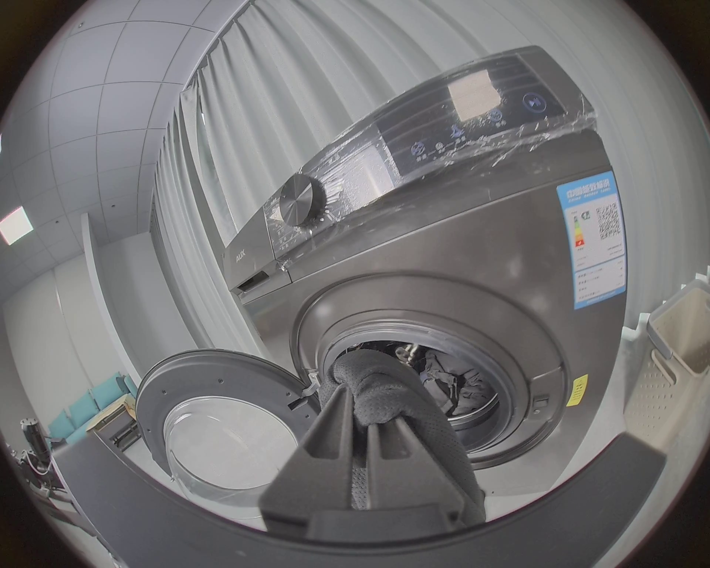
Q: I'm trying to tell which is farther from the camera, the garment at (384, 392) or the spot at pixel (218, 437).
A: the spot at pixel (218, 437)
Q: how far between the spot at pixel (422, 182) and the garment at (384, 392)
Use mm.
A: 152 mm
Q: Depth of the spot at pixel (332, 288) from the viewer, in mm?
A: 249 mm
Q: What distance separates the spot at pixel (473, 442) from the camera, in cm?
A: 23.2 cm
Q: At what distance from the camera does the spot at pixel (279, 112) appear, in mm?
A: 707 mm
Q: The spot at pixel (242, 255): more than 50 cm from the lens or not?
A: no
